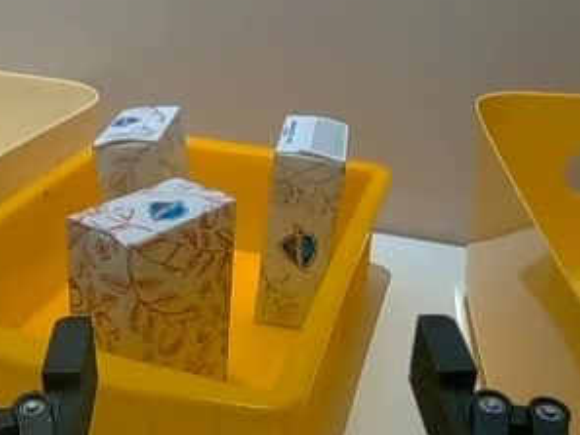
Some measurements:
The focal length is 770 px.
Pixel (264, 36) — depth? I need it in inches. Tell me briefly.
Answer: In this image, the depth of pixel (264, 36) is roughly 20.1 inches.
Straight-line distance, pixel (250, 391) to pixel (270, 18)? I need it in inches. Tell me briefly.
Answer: Straight-line distance, pixel (250, 391) to pixel (270, 18): 12.4 inches.
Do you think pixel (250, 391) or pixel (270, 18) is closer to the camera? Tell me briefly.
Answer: Of pixel (270, 18) and pixel (250, 391), the one nearer the lens is pixel (250, 391).
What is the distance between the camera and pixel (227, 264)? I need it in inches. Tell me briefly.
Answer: Relative to the camera, pixel (227, 264) sits at a depth of 12.8 inches.
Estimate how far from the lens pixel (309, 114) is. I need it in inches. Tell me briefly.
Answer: The range from the camera to pixel (309, 114) is 20.6 inches.
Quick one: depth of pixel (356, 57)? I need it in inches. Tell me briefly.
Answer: Pixel (356, 57) is at a depth of 19.7 inches.
